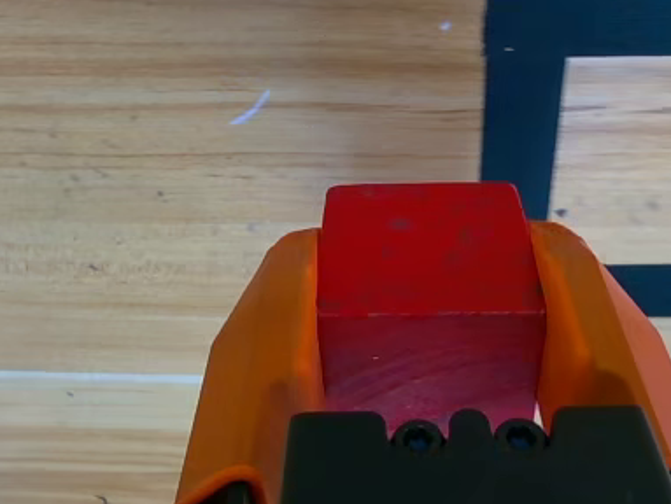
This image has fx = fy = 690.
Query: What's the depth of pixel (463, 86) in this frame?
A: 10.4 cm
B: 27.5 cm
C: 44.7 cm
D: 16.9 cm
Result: D: 16.9 cm
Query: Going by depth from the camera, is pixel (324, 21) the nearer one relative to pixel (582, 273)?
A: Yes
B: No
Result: B: No
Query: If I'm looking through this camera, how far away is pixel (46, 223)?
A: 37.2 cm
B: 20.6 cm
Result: B: 20.6 cm
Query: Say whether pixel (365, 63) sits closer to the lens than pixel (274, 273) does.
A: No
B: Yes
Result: A: No
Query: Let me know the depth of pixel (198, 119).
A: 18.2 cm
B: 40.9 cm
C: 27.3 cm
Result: A: 18.2 cm
